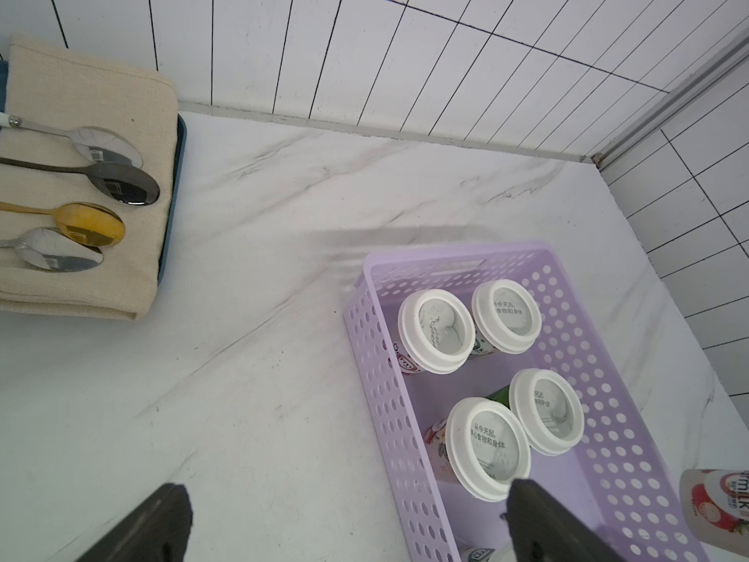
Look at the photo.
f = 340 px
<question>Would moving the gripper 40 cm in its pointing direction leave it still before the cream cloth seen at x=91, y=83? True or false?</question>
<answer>False.</answer>
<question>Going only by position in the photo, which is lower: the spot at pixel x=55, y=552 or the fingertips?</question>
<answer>The spot at pixel x=55, y=552.</answer>
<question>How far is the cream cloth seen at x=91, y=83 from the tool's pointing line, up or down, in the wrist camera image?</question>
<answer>11.7 cm up.</answer>
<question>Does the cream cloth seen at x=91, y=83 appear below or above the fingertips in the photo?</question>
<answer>Above.</answer>
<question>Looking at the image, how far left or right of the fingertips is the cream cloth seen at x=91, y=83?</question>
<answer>23.3 cm to the left.</answer>
